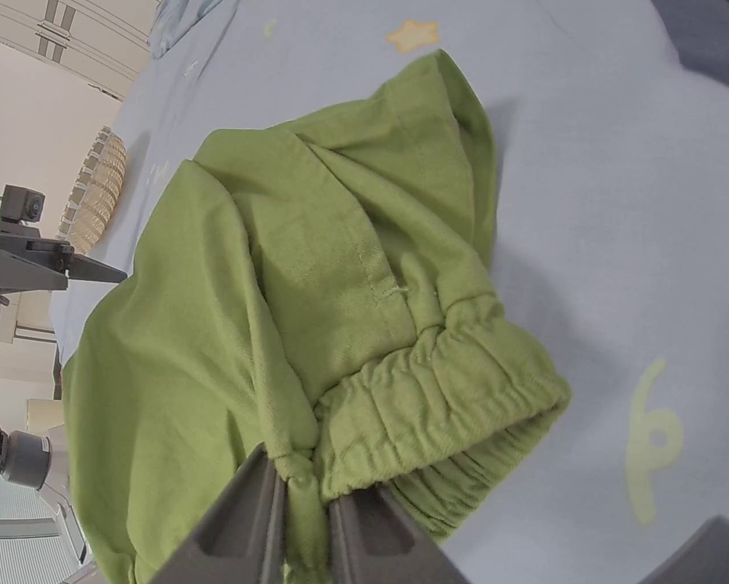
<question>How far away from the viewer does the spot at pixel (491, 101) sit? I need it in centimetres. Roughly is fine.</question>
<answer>Around 12 cm</answer>
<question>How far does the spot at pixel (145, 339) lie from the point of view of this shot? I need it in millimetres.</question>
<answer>Around 147 mm</answer>
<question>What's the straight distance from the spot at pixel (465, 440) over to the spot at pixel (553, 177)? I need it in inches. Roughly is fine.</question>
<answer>Around 4 in</answer>
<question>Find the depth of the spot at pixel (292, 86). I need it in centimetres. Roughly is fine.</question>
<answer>Around 20 cm</answer>
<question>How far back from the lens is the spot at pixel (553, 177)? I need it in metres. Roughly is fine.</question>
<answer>Around 0.10 m</answer>
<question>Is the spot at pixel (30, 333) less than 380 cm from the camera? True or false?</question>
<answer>True</answer>
